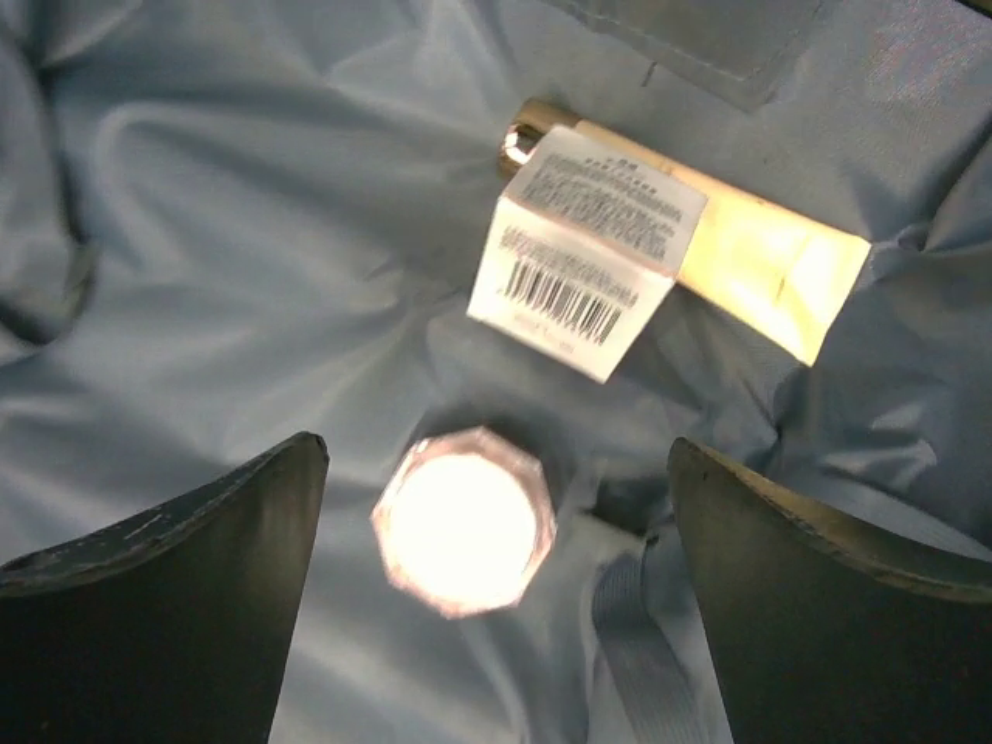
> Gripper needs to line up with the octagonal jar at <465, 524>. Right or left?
left
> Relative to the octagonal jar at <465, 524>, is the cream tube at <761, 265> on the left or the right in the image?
right
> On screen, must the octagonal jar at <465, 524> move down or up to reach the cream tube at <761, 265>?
up
